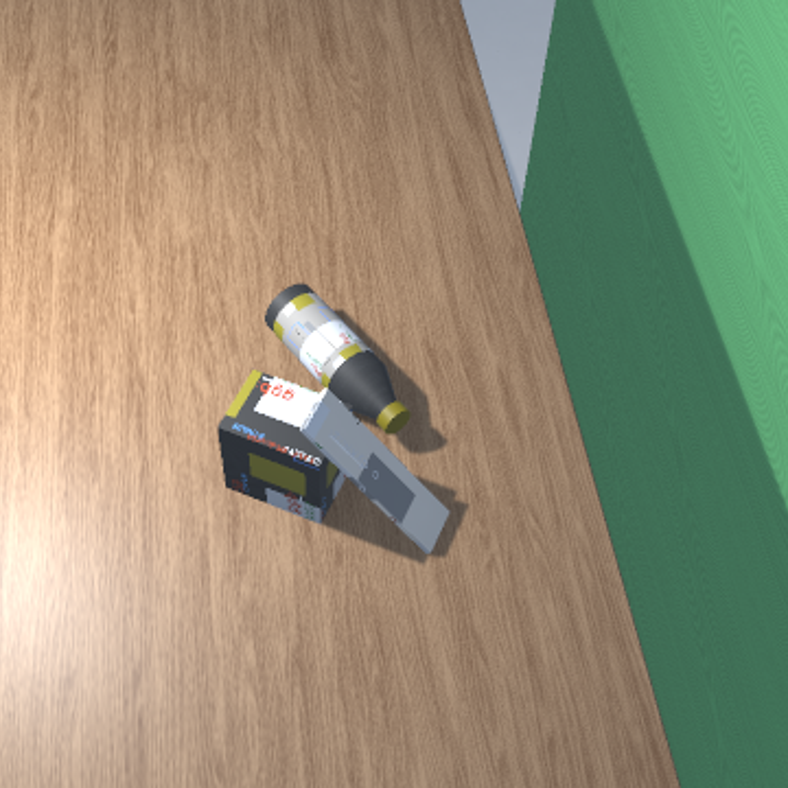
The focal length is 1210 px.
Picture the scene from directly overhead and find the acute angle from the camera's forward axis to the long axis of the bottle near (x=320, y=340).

41 degrees

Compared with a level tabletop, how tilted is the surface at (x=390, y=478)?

45 degrees

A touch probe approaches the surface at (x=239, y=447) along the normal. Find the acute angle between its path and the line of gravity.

89 degrees

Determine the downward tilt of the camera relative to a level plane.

54 degrees

